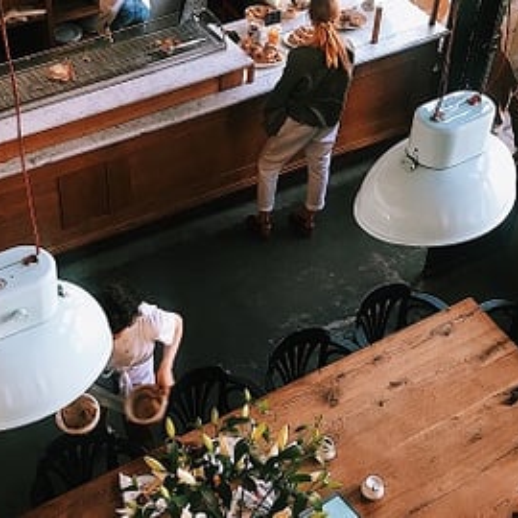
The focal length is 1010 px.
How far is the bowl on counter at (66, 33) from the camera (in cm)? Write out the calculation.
Endpoints: (52, 33), (84, 33)
Physical size ≈ 20.3 cm
Apparent size = 84 - 52 = 32 px
Distance from the camera = focal length · physical size / apparent size = 1010 · 20.3 / 32 = 640.7 cm
